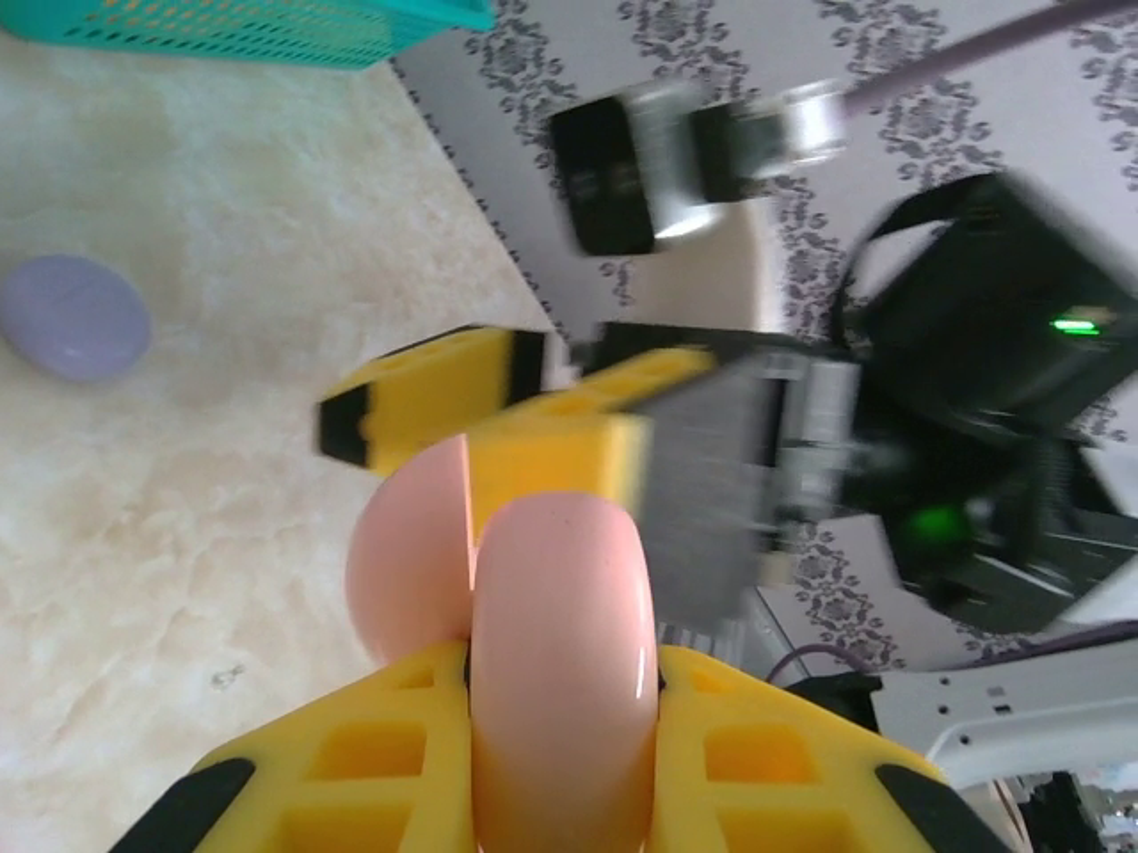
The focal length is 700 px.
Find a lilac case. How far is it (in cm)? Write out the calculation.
Pixel: (72, 317)
Opposite edges: (75, 256), (75, 381)
Size in the image = 381 - 256 = 125 px
Real size ≈ 4.8 cm
Depth = focal length × real size / size in the image = 700 × 4.8 / 125 = 26.9 cm
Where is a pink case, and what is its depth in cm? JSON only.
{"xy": [550, 658], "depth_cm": 6.8}
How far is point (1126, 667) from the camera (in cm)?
37.2
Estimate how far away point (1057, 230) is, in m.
0.179
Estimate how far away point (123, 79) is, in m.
0.344
